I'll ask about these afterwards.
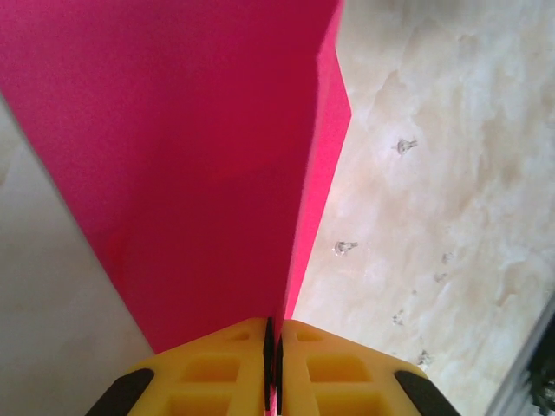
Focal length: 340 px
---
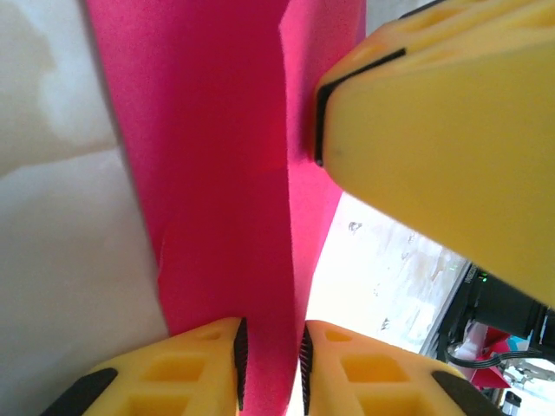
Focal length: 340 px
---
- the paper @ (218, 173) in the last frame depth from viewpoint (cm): 7.4
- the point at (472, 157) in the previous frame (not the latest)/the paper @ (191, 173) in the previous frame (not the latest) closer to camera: paper @ (191, 173) in the previous frame (not the latest)
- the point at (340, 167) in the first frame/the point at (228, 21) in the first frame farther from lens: point at (340, 167) in the first frame
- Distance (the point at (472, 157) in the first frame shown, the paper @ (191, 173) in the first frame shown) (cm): 16.0
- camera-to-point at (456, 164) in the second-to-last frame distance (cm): 17.4
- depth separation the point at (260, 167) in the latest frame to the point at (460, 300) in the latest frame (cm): 29.9
